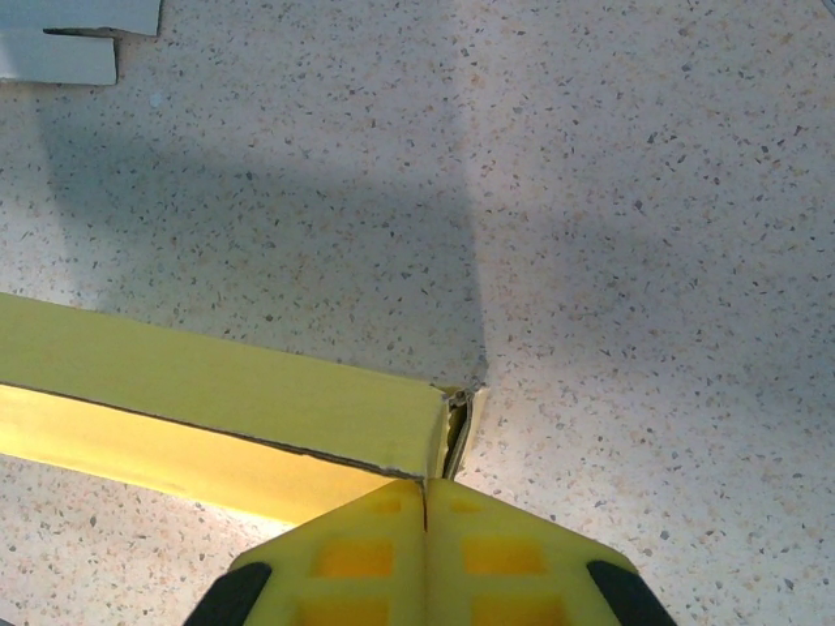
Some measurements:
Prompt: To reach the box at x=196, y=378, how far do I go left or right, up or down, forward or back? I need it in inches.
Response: left by 1.9 / up by 0.6 / forward by 0.8

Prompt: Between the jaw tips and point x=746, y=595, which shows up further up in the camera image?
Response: the jaw tips

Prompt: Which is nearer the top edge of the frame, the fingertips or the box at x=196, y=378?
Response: the box at x=196, y=378

